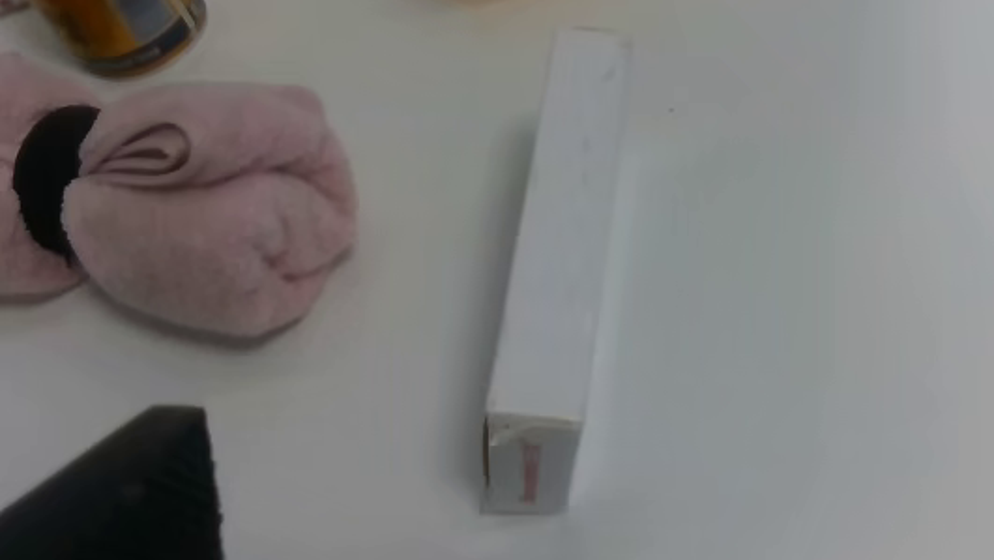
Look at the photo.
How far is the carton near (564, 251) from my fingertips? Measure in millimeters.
Approx. 241 millimeters

